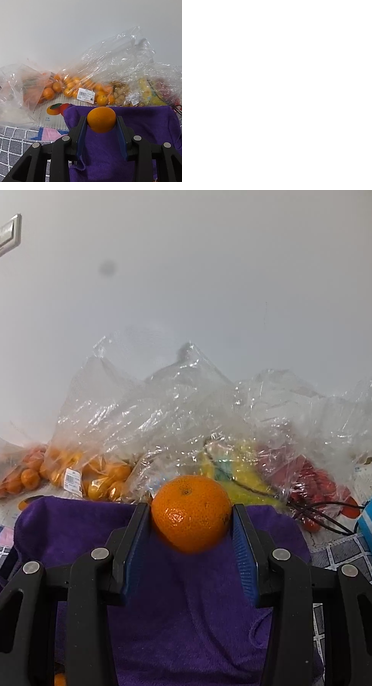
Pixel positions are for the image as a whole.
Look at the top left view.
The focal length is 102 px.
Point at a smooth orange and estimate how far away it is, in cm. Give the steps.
Location: (101, 119)
Endpoints: (86, 119), (116, 119)
Apparent span = 116 - 86 = 30 px
Actual span ≈ 3.2 cm
Distance from the camera = focal length × actual span / apparent span = 102 × 3.2 / 30 = 10.9 cm
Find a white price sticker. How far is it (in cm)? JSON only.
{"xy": [86, 95], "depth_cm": 30.2}
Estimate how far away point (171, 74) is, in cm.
25.0
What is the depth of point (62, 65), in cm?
33.3
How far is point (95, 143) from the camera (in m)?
0.229
